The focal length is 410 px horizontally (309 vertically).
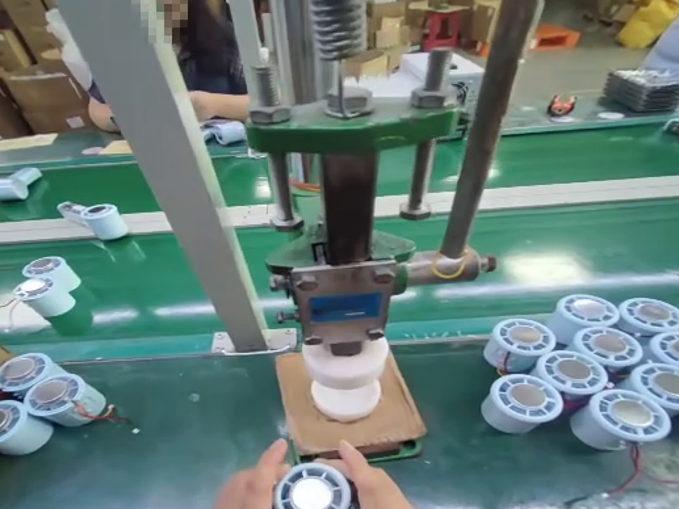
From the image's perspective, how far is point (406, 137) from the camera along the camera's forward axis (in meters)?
0.15

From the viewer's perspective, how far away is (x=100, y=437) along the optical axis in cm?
37.2

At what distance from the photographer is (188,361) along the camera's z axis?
1.500ft

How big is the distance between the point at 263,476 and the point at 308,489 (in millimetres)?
62

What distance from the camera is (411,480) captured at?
33.4cm

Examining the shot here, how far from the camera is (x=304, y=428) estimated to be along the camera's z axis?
1.144ft

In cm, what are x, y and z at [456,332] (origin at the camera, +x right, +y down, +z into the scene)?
(14.0, 12.6, 49.2)

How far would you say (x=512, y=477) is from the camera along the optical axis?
34.1 centimetres

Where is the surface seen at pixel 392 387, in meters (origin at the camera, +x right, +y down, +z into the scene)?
(0.051, 0.171, 0.381)

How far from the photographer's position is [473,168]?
0.713ft

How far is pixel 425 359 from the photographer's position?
45.3 cm

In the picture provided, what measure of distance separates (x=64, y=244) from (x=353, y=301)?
2.363 feet

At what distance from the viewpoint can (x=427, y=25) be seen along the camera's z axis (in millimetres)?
4400

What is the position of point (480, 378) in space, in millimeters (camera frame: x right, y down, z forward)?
(153, 179, 434)
